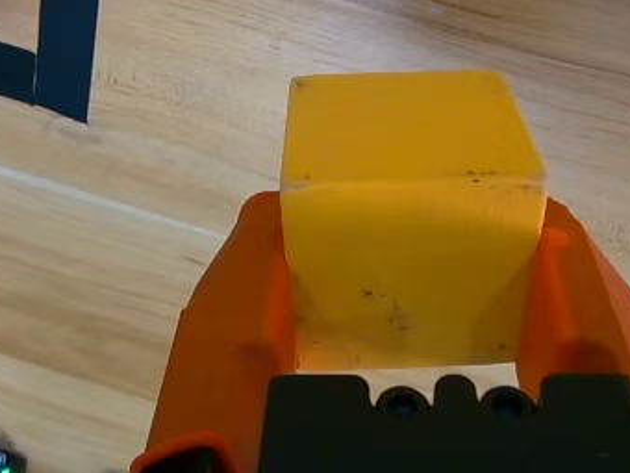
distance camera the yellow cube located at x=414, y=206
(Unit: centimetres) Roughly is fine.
That's 12 cm.
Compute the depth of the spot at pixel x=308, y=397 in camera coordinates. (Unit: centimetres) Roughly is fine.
Around 8 cm.
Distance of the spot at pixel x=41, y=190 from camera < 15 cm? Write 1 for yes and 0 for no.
0
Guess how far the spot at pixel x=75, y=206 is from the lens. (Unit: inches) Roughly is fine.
Somewhere near 11 in.
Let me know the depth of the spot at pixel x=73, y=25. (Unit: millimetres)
The camera is 240 mm from the spot at pixel x=73, y=25.
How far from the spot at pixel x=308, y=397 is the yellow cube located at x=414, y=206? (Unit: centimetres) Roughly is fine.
They're about 4 cm apart.
